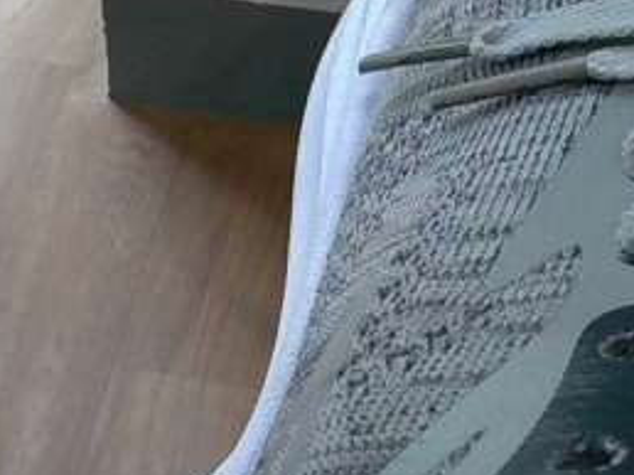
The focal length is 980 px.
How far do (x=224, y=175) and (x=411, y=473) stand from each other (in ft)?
2.542

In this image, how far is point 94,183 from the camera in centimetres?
83.3

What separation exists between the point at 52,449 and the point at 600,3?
0.617 m

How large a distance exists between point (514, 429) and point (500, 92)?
47mm

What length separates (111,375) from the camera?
0.709m

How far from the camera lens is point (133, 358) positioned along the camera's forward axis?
0.720 metres

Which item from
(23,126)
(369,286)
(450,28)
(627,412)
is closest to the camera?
(627,412)

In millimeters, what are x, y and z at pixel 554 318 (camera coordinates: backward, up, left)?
(-84, -7, -19)

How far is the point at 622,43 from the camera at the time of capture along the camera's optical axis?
0.358 ft

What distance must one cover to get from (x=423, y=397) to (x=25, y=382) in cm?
66.1

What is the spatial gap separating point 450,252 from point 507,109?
21 mm

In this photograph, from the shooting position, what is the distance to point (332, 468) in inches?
3.36

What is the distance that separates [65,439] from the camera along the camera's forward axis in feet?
2.208

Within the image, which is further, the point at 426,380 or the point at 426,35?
the point at 426,35

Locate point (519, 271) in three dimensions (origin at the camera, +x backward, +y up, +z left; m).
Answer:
(-0.091, -0.003, -0.018)

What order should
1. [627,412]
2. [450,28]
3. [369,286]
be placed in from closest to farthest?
1. [627,412]
2. [369,286]
3. [450,28]

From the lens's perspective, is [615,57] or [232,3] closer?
[615,57]

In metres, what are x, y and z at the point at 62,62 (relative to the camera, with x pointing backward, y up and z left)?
(-0.931, 0.168, 0.244)

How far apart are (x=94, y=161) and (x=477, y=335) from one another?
79.2 cm

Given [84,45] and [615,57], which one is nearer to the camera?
[615,57]

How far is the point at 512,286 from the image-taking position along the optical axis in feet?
0.295

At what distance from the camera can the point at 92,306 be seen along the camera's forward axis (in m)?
0.747

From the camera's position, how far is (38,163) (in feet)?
2.763
